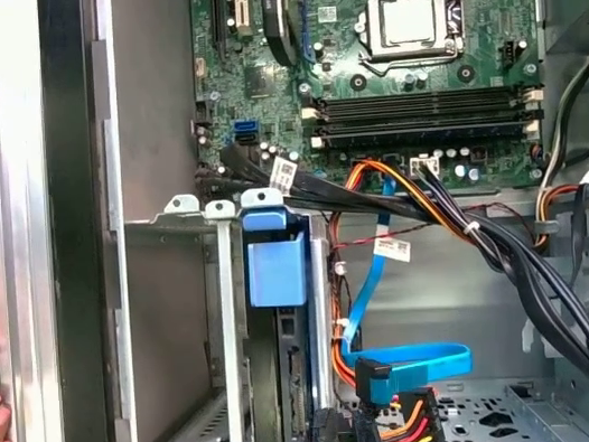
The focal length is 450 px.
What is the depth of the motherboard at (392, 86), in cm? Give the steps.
Actual size ≈ 24.0 cm
Edge pixels: (196, 86), (539, 86)
Apparent size = 539 - 196 = 343 px
Depth = focal length × actual size / apparent size = 450 × 24.0 / 343 = 31.5 cm
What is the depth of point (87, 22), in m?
0.17
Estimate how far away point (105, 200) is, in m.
0.18
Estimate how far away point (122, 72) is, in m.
0.23
